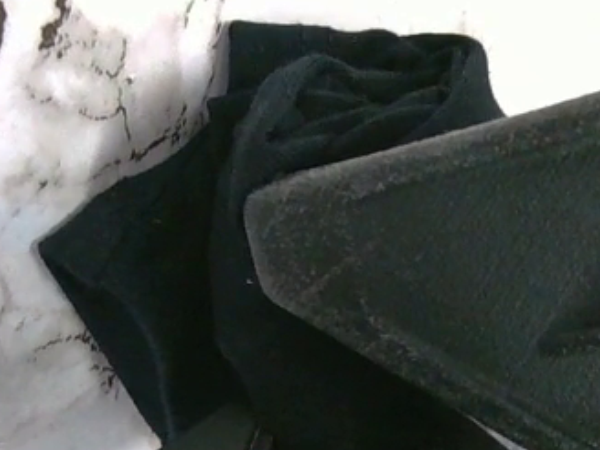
Find the real distance, not the image one, between the black underwear at column 346, row 112 and the spot at pixel column 183, row 112. Tell me briefly.
About 1.0in, straight-line.
Give the depth of the black underwear at column 346, row 112 relative to the camera. Tell me briefly.
4.0in.
Let me know whether the spot at pixel column 364, row 86 is farther from the camera than 10in.
Nope
Compute the depth of the spot at pixel column 183, row 112 in camera coordinates. Answer in a sentence.
Its depth is about 4.3in.
